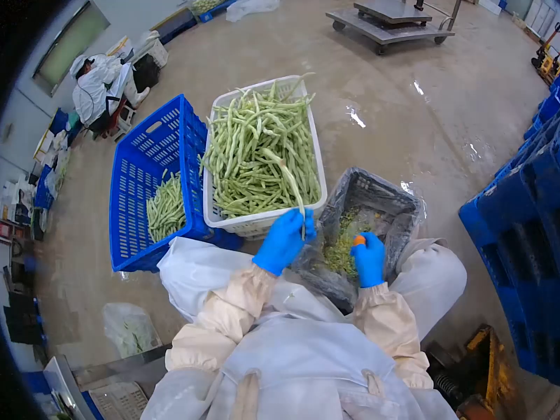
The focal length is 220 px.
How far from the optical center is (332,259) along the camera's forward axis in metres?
0.76

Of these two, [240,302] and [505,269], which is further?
[505,269]

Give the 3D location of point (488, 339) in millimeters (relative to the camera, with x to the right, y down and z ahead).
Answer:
(724, 460, 380)

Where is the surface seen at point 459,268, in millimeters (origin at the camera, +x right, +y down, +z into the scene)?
(352, 112, 305)

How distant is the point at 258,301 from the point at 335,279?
0.38 metres

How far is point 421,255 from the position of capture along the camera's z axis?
0.39 m

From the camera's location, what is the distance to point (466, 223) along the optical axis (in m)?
0.60

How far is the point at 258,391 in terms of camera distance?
6.54 inches

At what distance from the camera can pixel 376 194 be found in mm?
690

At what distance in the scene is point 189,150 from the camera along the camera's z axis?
2.286ft

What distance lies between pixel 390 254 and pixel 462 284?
276 mm

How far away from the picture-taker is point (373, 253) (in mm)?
387

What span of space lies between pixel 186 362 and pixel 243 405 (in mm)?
128

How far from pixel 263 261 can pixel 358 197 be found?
0.52m

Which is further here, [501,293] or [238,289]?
[501,293]

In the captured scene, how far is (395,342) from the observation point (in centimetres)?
29.5

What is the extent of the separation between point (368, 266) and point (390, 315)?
4.18 inches

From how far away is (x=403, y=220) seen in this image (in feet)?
1.96

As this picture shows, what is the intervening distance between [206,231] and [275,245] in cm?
34.7

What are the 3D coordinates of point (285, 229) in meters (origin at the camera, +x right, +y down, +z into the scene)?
(0.010, 0.036, 0.399)
